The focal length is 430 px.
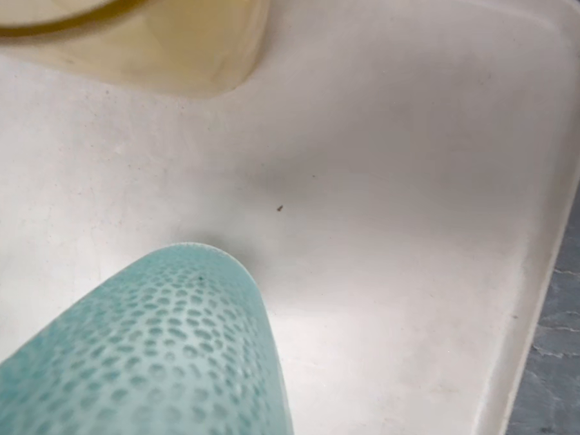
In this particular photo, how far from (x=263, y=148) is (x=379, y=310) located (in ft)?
0.30

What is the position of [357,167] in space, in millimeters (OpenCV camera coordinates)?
(32, -22, 204)

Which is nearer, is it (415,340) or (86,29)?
(86,29)

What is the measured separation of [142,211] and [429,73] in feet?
0.48

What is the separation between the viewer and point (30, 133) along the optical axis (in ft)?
0.67

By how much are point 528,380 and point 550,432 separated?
0.100 ft

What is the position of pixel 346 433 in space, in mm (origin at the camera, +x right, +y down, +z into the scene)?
(29, 104, 218)

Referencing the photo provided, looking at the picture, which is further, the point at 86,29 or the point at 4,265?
the point at 4,265

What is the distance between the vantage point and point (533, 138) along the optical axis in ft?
0.67

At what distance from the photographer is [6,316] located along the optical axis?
8.36 inches

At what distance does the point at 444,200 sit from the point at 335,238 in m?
0.06

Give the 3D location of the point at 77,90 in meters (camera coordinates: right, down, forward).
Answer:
(-0.097, -0.054, 0.201)

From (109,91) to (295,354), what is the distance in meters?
0.15

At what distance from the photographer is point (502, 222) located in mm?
207

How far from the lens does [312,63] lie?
200 millimetres

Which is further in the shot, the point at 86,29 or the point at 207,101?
the point at 207,101

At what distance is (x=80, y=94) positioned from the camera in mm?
202

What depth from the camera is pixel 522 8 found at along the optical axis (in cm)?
19.4

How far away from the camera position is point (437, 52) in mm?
199

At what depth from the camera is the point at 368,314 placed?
0.694 feet

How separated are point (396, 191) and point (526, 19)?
92mm
